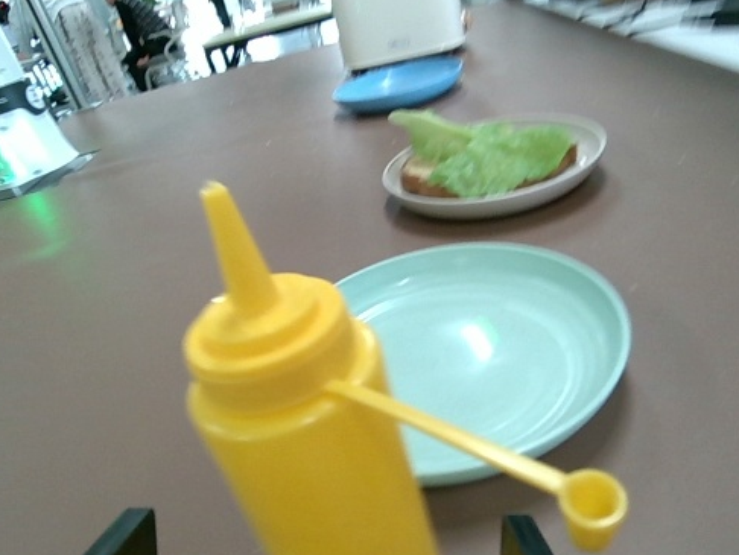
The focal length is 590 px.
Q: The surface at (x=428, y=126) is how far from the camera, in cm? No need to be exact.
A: Somewhere near 54 centimeters.
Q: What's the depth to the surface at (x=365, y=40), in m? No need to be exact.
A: That's 1.07 meters.
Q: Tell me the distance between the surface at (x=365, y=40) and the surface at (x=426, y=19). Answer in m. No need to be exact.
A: Roughly 0.11 meters.
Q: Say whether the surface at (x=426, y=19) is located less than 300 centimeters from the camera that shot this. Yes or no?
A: Yes
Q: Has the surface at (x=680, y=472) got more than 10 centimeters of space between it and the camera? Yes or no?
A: Yes
